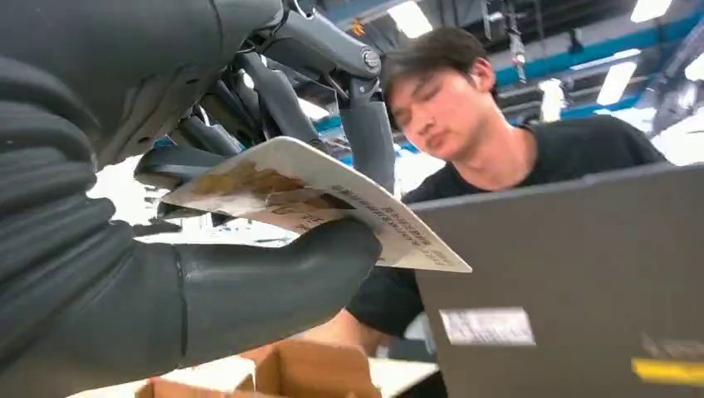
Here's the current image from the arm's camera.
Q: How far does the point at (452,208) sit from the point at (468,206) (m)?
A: 0.011 meters.
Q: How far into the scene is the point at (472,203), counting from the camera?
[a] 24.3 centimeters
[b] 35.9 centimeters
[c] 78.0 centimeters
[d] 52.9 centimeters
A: a
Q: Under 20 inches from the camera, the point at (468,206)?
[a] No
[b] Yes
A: b
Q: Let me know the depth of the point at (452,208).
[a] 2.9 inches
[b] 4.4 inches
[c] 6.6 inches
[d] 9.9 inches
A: d
